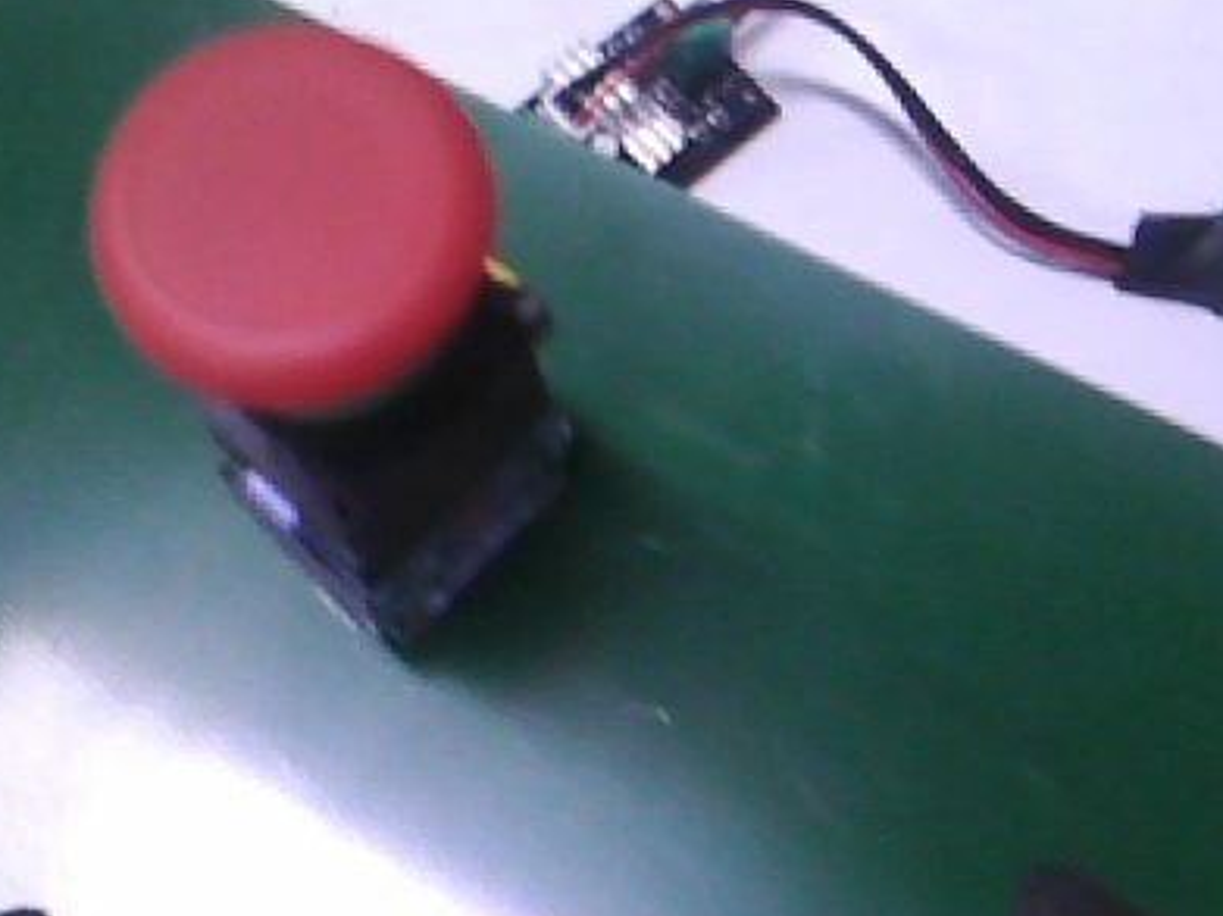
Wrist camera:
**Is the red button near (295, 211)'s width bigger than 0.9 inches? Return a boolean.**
true

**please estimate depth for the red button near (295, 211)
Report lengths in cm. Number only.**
12.9

